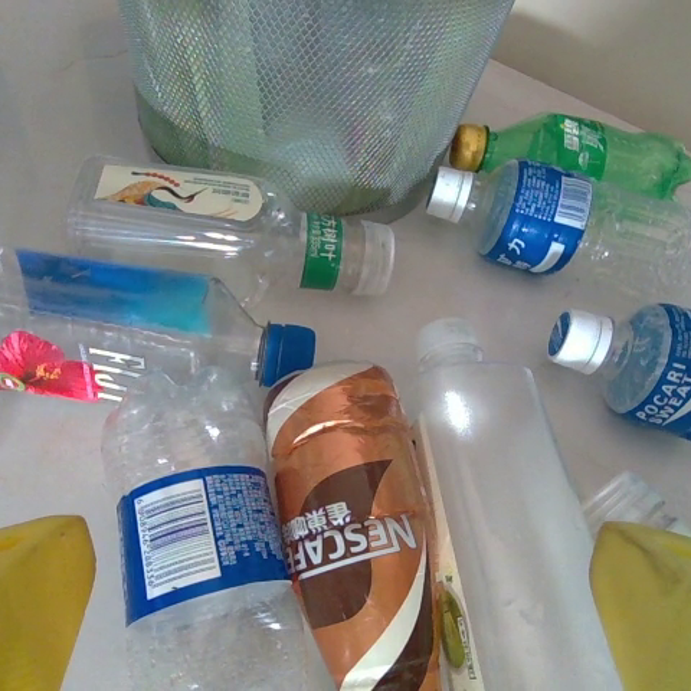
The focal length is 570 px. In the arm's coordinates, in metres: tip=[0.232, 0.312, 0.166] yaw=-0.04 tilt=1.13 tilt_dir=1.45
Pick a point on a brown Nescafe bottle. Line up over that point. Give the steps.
Brown Nescafe bottle: at (354, 507)
Going straight down, the gripper lands at: (286, 652)
Offset right in the image ≈ 0.019 m
Offset up in the image ≈ 0.044 m
Image right, in the arm's axes = (cos(yaw), sin(yaw)) = (cos(-0.04), sin(-0.04)) = (0.999, -0.040)
Image up, in the arm's axes = (-sin(yaw), cos(yaw)) = (0.040, 0.999)
Move = offset right × image right + offset up × image up = 0.019 × (0.999, -0.040) + 0.044 × (0.040, 0.999) = (0.021, 0.043) m
Goal = tip + move = (0.232, 0.312) + (0.021, 0.043) = (0.253, 0.355) m
Distance to move = √(0.021² + 0.043²) = 0.048 m
Lined up to begin with (within 0.02 m)? 0.048 ≥ 0.02, so no
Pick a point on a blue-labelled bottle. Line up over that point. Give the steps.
Blue-labelled bottle: at (536, 216)
Going straight down, the gripper lands at: (286, 652)
Offset right in the image ≈ 0.125 m
Offset up in the image ≈ 0.223 m
Image right, in the arm's axes = (cos(yaw), sin(yaw)) = (cos(-0.04), sin(-0.04)) = (0.999, -0.040)
Image up, in the arm's axes = (-sin(yaw), cos(yaw)) = (0.040, 0.999)
Move = offset right × image right + offset up × image up = 0.125 × (0.999, -0.040) + 0.223 × (0.040, 0.999) = (0.134, 0.218) m
Goal = tip + move = (0.232, 0.312) + (0.134, 0.218) = (0.366, 0.530) m
Distance to move = √(0.134² + 0.218²) = 0.256 m
Lined up to begin with (within 0.02 m)? 0.256 ≥ 0.02, so no
